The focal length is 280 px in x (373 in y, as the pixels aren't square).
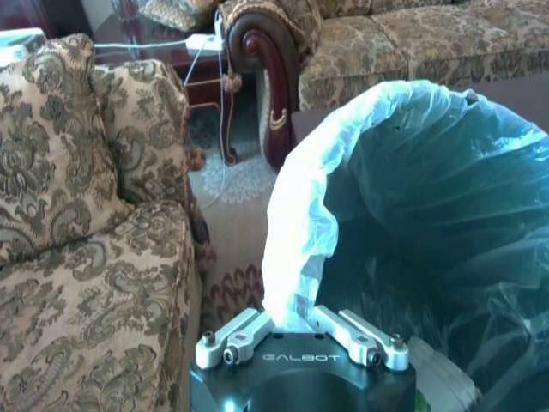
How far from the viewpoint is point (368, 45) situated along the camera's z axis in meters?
1.380

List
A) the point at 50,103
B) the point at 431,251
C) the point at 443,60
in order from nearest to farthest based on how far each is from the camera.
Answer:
the point at 431,251 → the point at 50,103 → the point at 443,60

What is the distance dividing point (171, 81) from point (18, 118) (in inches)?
15.09

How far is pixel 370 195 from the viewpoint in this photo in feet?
0.843

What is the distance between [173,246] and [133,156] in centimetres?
25.7

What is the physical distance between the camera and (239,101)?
1.466m

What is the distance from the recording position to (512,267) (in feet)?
0.785

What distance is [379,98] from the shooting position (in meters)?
0.199

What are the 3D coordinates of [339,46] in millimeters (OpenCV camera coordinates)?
(299, -604, 1389)

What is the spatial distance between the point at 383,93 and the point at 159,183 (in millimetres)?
796

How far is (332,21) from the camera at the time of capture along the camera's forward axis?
64.11 inches

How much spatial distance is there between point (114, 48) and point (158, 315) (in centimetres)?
124.0

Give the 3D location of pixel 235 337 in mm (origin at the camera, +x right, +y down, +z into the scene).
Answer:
(-23, 51, 147)

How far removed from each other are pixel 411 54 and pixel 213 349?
4.903 feet

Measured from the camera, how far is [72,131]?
2.376 ft

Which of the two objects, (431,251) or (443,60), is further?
(443,60)

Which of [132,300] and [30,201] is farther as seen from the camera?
[30,201]

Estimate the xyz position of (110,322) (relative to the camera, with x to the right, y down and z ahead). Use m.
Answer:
(-0.380, 0.192, 0.621)

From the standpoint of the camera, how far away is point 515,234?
9.33 inches

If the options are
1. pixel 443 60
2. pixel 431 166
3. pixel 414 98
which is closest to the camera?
pixel 414 98

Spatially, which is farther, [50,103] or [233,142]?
[233,142]

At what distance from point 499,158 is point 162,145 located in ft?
2.678

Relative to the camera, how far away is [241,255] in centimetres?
129.1
